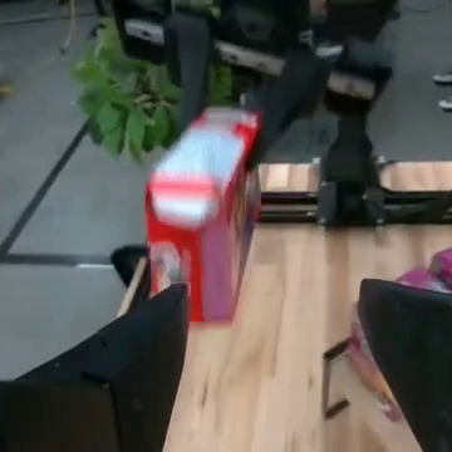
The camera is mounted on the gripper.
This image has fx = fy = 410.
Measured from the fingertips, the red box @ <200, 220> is 6.5 cm away.
